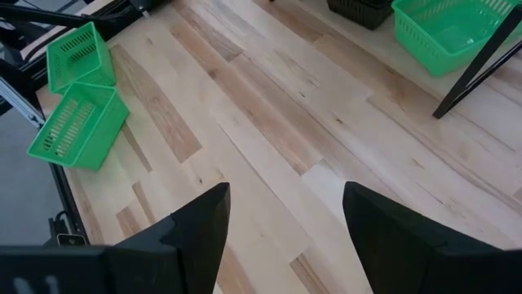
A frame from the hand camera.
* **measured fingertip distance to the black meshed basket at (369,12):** 17.2 in.
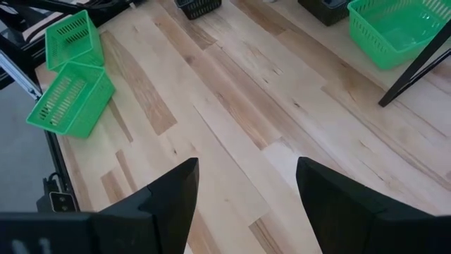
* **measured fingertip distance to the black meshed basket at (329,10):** 17.2 in.
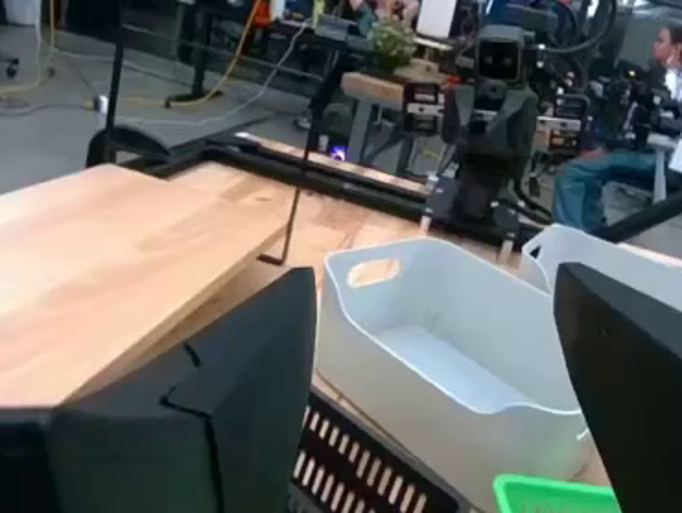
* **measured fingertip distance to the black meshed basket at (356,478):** 9.0 in.
